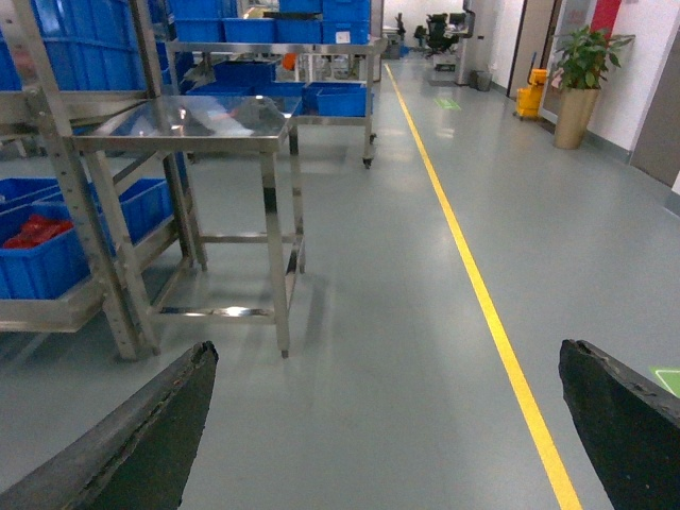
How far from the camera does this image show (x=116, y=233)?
4.134ft

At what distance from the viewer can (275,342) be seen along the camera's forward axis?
1583 mm

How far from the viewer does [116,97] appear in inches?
56.00

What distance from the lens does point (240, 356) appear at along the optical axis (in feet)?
4.981

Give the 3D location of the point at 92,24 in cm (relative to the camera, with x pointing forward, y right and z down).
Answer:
(135.9, -81.7, -76.2)

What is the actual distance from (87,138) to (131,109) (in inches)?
14.25

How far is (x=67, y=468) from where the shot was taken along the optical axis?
6.3 centimetres

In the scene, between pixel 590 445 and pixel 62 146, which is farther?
pixel 62 146

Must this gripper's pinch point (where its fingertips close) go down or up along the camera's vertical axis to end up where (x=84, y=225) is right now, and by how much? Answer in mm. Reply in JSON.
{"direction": "up", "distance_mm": 129}

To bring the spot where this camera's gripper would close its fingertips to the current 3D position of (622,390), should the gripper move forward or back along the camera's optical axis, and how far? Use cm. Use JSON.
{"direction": "back", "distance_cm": 2.0}

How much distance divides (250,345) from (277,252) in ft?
1.520

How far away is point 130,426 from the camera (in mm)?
71

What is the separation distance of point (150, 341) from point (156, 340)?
1.03 inches

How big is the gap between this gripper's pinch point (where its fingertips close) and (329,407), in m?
1.298

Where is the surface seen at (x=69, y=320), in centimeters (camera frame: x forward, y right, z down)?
(120.7, -79.3, 16.2)

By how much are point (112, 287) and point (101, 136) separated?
0.465m

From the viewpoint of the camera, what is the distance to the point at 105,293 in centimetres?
132.3

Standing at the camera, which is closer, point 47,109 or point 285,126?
point 47,109

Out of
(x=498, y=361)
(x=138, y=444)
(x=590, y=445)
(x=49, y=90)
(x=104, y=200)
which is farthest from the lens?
(x=498, y=361)

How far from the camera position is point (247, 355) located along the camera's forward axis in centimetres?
152.4

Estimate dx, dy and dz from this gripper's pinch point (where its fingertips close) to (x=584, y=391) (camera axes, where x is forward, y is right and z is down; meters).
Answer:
(-0.010, 0.041, 0.005)

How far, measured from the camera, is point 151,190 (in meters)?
1.807

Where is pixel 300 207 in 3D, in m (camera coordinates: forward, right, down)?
(1.847, -0.210, -0.241)

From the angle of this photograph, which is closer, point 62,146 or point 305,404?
point 62,146

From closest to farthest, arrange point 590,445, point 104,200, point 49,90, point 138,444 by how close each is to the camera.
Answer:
1. point 138,444
2. point 590,445
3. point 49,90
4. point 104,200

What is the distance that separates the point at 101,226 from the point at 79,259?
0.151m

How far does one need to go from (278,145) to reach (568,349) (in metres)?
1.099
